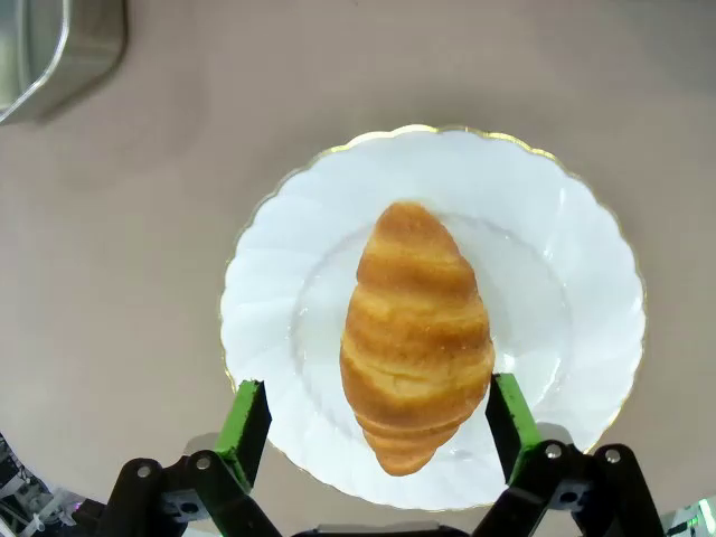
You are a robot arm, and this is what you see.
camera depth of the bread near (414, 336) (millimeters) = 153
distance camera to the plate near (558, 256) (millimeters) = 164
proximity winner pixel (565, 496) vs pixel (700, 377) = pixel (565, 496)
